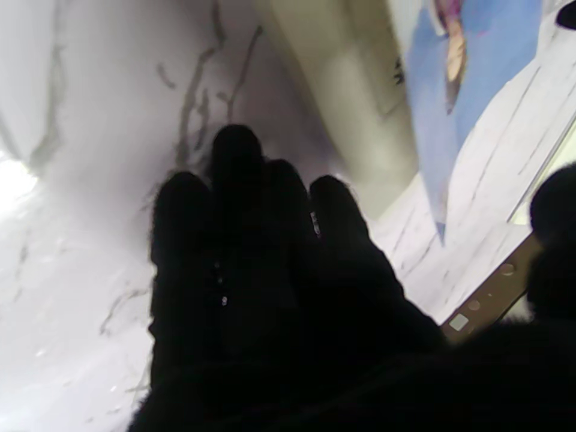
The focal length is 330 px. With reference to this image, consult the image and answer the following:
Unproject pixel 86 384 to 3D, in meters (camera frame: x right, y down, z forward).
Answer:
(-0.083, 0.070, 0.141)

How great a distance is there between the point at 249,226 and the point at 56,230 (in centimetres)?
6.2

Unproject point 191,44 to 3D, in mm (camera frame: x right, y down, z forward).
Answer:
(-28, -50, 98)

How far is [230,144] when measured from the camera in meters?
0.103

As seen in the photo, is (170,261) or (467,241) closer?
(170,261)

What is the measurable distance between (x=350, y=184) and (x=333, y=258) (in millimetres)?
84

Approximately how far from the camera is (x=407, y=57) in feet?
0.458

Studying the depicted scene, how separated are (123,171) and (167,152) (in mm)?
15

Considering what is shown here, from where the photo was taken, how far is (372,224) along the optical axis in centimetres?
18.7

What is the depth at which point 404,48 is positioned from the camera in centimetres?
13.6

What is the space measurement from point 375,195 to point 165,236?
0.390 feet

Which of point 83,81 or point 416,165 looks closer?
point 83,81

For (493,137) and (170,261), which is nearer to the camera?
(170,261)

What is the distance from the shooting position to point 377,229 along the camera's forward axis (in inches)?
7.56

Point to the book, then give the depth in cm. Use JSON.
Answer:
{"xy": [463, 72], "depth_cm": 16.1}

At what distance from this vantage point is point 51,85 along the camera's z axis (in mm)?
87

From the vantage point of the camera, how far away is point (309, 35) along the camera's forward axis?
0.114 metres

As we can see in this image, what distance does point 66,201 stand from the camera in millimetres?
103
